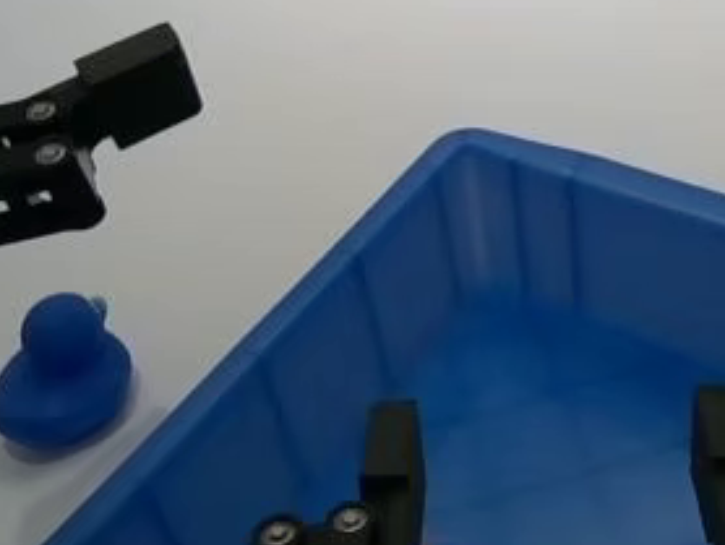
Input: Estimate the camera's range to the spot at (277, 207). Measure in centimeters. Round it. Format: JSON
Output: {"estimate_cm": 46}
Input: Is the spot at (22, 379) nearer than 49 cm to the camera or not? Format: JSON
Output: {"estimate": true}
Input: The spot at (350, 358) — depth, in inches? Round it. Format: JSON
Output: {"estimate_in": 13}
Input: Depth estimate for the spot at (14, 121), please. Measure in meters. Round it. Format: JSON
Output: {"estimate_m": 0.21}
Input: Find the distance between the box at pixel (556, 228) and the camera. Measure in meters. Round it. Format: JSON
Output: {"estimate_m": 0.35}
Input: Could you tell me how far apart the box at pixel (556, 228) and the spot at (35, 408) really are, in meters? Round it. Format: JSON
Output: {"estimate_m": 0.19}
